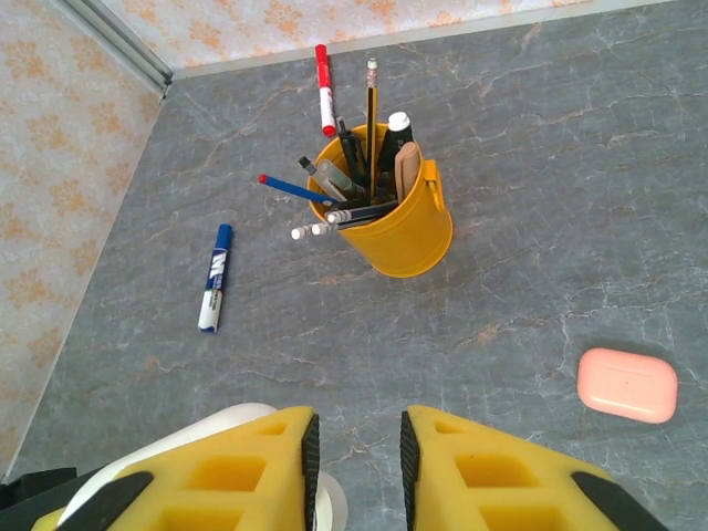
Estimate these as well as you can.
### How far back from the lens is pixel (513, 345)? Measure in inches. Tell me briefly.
From the lens, pixel (513, 345) is about 13.9in away.

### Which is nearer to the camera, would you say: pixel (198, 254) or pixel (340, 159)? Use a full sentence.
Comparing how far pixel (198, 254) and pixel (340, 159) are from the camera, the nearer is pixel (340, 159).

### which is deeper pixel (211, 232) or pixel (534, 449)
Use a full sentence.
In terms of distance to the camera, between pixel (211, 232) and pixel (534, 449) the larger belongs to pixel (211, 232).

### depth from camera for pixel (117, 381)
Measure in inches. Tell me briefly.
The estimated depth of pixel (117, 381) from the camera is 20.2in.

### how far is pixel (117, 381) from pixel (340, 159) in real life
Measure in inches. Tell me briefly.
The real-world distance between pixel (340, 159) and pixel (117, 381) is approximately 15.2in.

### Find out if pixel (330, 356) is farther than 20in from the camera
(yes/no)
No.

